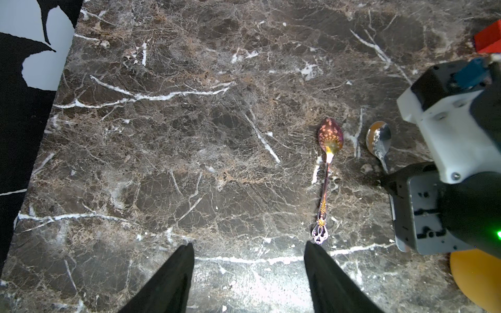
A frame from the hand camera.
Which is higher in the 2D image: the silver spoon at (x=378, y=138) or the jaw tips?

The silver spoon at (x=378, y=138) is higher in the 2D image.

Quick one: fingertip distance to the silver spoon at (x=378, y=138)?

I'd put it at 244 millimeters.

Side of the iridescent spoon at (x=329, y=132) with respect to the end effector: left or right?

right

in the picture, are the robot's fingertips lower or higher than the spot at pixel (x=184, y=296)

The robot's fingertips are higher in the picture.

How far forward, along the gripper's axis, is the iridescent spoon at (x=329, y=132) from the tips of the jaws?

170 millimeters forward.

